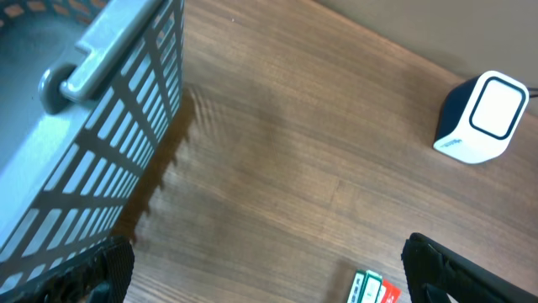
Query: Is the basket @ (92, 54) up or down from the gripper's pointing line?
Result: up
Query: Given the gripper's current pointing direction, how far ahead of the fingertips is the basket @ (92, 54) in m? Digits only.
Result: 0.043
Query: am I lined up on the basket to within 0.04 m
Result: no
